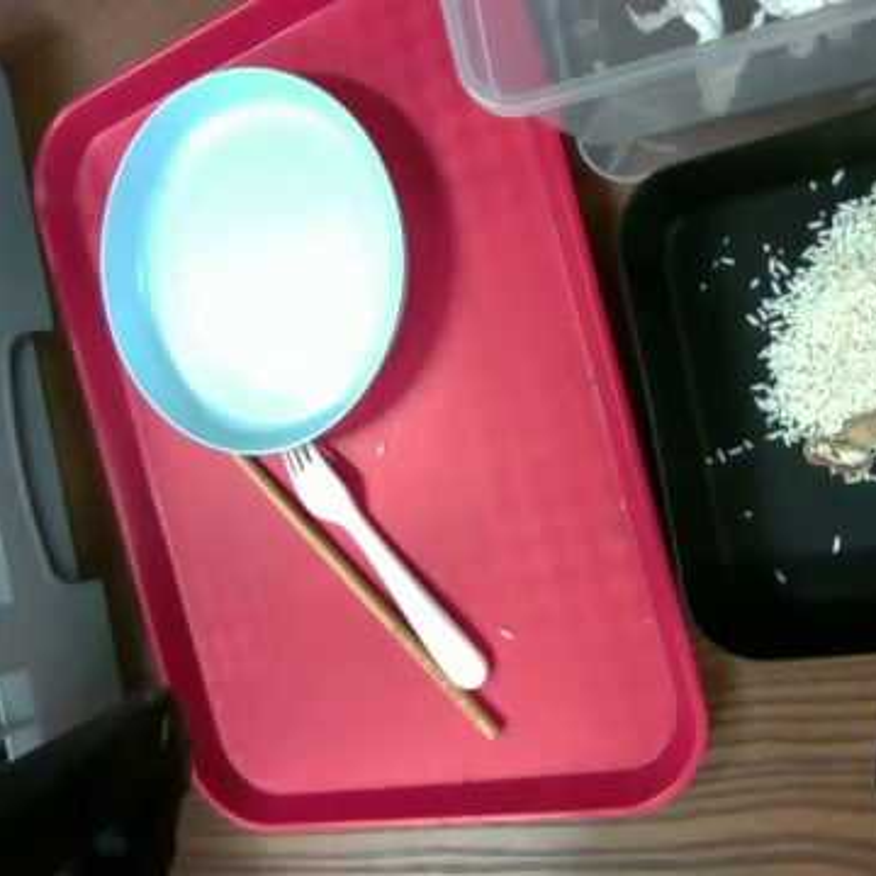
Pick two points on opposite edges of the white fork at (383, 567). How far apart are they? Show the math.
True size: about 14.9 cm
Endpoints: (291, 451), (478, 687)
Size in pixels = sqrt((478 - 291)^2 + (687 - 451)^2) = 301 px
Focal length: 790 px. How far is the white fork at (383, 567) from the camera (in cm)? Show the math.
Distance = focal length * true size / size in pixels = 790 * 14.9 / 301 = 39.1 cm
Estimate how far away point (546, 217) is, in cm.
34.6
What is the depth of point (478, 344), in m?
0.363
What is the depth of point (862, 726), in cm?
31.9
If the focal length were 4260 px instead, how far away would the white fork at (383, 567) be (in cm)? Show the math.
Distance = focal length * true size / size in pixels = 4260 * 14.9 / 301 = 210.9 cm
